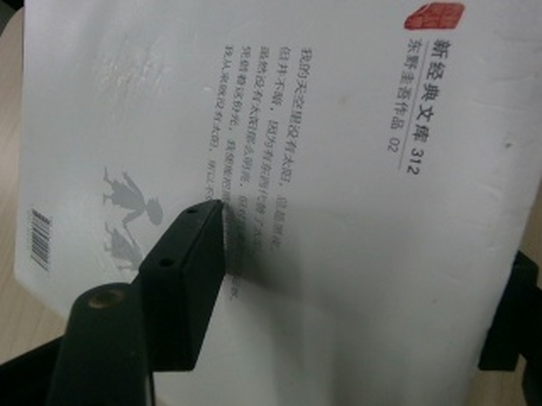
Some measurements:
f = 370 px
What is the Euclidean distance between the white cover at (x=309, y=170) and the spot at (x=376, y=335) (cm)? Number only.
4.1
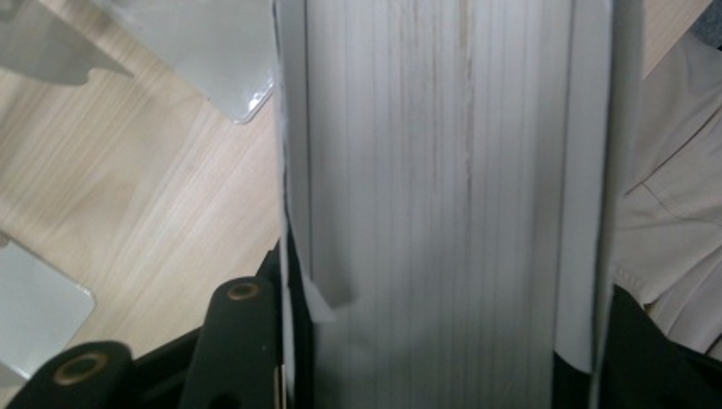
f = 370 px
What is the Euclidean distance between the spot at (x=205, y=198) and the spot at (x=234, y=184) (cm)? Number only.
2.3
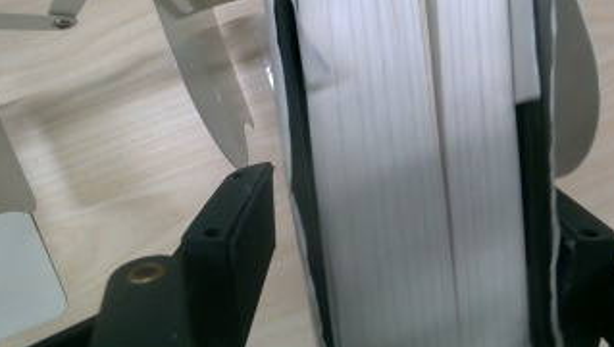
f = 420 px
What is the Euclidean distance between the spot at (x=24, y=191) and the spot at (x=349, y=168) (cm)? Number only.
24.9
